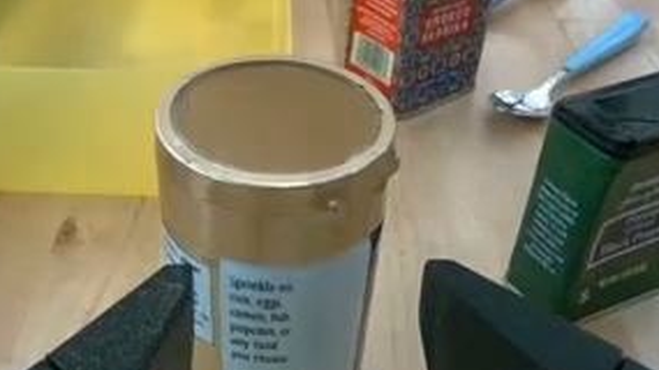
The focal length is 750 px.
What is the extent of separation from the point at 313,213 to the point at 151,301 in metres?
0.081

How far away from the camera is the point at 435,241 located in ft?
1.049

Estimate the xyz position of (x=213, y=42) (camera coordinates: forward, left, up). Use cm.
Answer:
(44.1, 7.0, 8.5)

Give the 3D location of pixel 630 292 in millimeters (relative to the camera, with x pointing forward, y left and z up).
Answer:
(296, -111, -40)

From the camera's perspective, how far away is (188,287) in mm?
96

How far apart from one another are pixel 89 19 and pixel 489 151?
258mm

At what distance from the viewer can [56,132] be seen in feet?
0.968

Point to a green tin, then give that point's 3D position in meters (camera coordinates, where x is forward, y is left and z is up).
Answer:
(623, 190), at (0.250, -0.092, -0.002)

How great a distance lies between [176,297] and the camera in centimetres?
9.2

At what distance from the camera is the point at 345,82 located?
19.6 cm

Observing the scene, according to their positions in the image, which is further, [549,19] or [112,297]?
[549,19]

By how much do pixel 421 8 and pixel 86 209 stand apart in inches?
7.03

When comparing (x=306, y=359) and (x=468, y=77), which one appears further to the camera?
(x=468, y=77)

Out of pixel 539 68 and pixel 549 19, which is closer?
pixel 539 68

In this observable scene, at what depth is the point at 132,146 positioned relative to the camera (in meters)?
0.302

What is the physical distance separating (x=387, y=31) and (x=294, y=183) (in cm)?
21.6

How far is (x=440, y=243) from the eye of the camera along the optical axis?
12.55 inches

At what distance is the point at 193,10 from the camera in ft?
1.552

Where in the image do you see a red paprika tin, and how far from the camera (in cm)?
(419, 17), 35.6 cm

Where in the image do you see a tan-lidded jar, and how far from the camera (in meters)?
(271, 260), 0.175 meters
